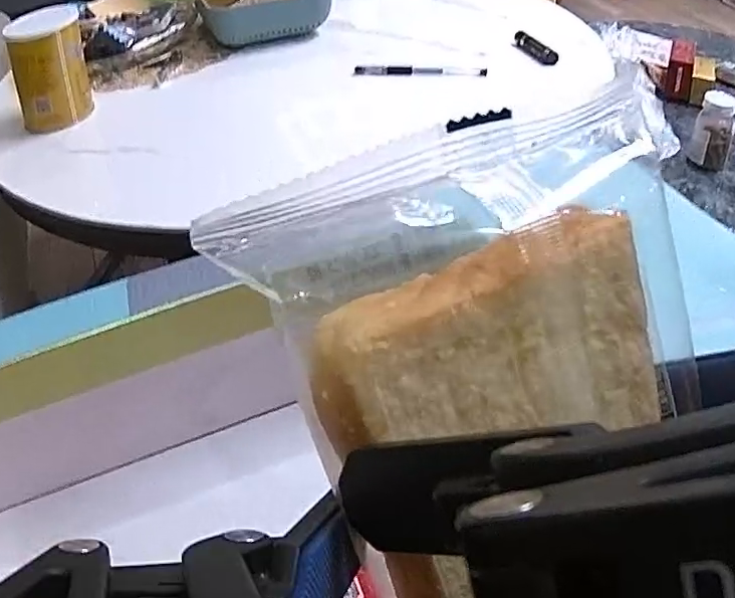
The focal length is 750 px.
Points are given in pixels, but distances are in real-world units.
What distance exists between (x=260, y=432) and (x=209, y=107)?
536mm

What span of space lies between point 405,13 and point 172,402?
0.80 metres

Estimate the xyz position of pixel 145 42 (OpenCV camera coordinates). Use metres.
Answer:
(-0.280, -0.310, 0.858)

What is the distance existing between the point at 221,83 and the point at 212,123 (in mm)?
95

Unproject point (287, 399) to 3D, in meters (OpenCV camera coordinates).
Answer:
(-0.032, 0.040, 0.298)

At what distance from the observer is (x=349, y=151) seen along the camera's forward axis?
661 mm

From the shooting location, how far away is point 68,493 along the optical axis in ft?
0.89

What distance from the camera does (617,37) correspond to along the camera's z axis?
94.5 centimetres

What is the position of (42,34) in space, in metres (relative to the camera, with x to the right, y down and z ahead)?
(-0.337, -0.264, 0.679)

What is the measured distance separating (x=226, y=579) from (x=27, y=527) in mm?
208

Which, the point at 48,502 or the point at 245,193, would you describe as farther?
the point at 245,193

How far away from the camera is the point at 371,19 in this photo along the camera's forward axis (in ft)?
3.06

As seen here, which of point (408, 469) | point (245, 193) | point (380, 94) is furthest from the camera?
point (380, 94)

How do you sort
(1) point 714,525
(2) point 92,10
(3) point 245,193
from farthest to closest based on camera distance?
(2) point 92,10, (3) point 245,193, (1) point 714,525

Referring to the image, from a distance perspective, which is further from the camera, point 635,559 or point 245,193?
point 245,193

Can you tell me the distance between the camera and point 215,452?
0.29 metres

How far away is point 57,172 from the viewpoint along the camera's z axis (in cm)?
67.3

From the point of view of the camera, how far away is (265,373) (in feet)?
0.94

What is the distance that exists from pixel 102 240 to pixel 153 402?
0.39m

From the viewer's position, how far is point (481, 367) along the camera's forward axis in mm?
127

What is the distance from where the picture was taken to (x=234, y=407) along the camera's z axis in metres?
0.29

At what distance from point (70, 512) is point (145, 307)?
0.390ft
